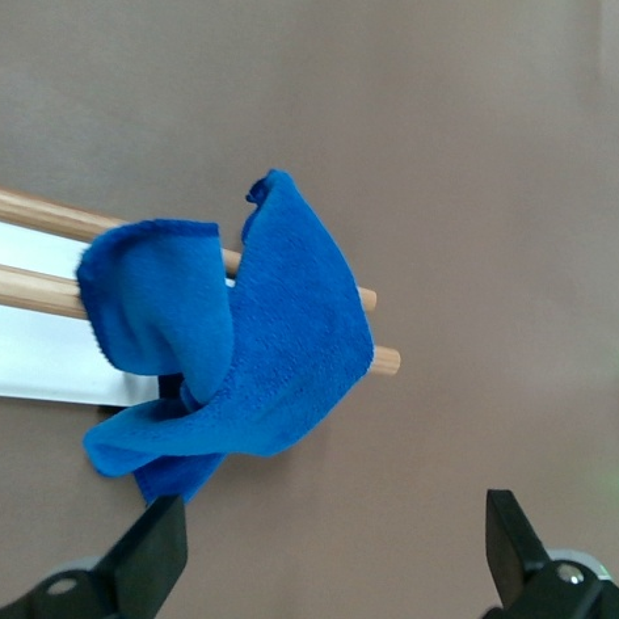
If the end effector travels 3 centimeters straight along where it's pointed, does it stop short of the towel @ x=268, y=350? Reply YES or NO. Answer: YES.
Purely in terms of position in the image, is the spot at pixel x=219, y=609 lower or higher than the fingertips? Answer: Lower.
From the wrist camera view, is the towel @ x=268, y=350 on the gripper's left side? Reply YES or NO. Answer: YES.
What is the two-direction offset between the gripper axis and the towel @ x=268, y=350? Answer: 3.5 centimeters left and 3.8 centimeters up.
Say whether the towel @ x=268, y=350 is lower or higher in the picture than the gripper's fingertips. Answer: Higher.
